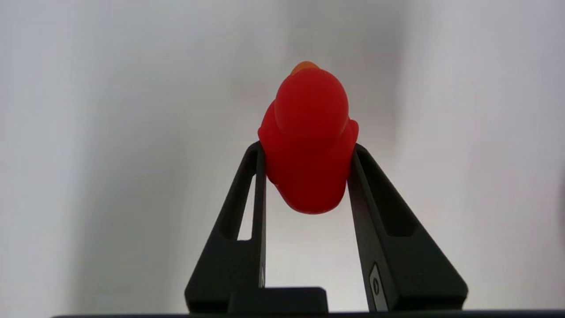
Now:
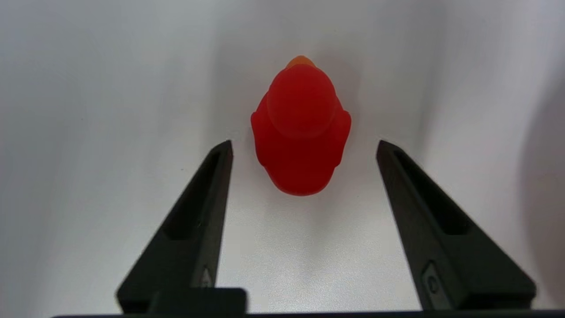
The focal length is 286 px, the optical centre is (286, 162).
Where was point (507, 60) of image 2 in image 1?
[536, 126]
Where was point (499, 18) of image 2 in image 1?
[523, 93]
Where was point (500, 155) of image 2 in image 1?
[541, 203]
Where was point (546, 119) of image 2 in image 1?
out of view
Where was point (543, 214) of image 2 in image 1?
out of view
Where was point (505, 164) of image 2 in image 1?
[547, 210]
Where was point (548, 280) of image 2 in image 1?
out of view
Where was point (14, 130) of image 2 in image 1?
[163, 219]
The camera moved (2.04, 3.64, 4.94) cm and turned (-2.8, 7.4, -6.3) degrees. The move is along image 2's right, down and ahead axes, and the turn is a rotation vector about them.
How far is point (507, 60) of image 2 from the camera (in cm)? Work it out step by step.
In image 1: (536, 126)
Lens distortion: small
Corrected for the turn = (536, 126) rotated by (2.8, -7.4, 6.3) degrees = (481, 139)
Shift in y = 139 - 60 = 79 px
Pixels from centre = 139 - 162 = -23 px
Depth = (focal length * move down - pixels from centre * move ahead) / shift = (286 * 3.64 - (-23) * 4.94) / 79 = (1041.04 - (-113.62)) / 79 = 1154.66 / 79 = 14.6 cm
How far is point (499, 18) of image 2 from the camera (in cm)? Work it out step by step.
In image 1: (523, 93)
Lens distortion: small
Corrected for the turn = (523, 93) rotated by (2.8, -7.4, 6.3) degrees = (475, 108)
Shift in y = 108 - 18 = 90 px
Pixels from centre = 108 - 162 = -54 px
Depth = (focal length * move down - pixels from centre * move ahead) / shift = (286 * 3.64 - (-54) * 4.94) / 90 = (1041.04 - (-266.76)) / 90 = 1307.8 / 90 = 14.5 cm
